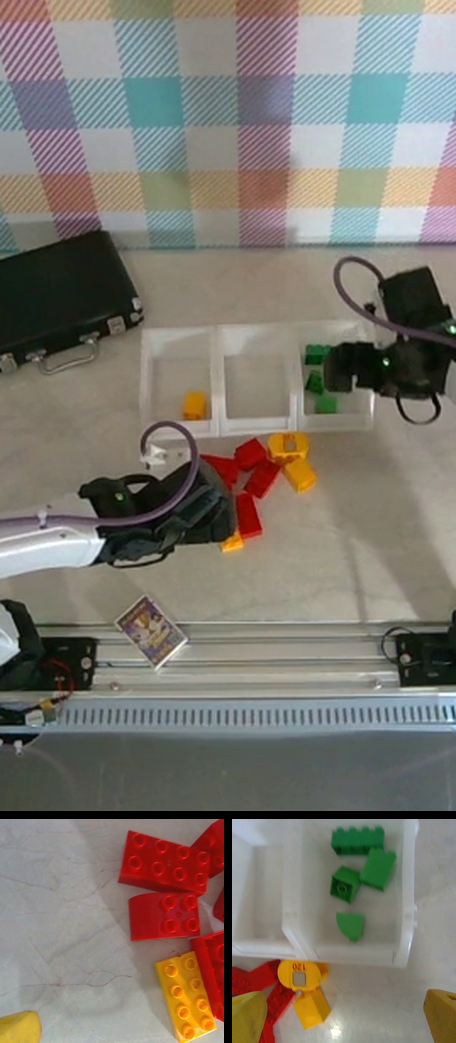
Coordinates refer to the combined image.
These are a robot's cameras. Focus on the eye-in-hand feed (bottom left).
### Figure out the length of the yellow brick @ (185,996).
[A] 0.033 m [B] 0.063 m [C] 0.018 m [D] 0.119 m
[B]

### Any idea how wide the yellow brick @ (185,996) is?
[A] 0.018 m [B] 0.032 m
[B]

